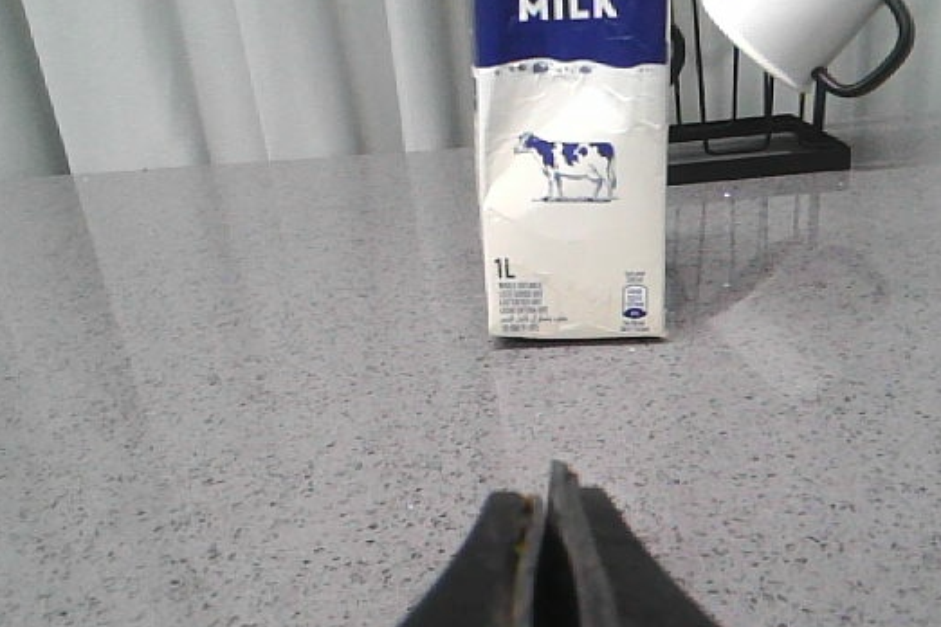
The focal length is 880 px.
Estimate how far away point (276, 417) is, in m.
0.33
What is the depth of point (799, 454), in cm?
27.9
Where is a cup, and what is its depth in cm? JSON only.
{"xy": [788, 6], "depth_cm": 51.8}
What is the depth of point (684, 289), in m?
0.42
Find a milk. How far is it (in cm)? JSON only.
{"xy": [568, 22], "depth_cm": 31.5}
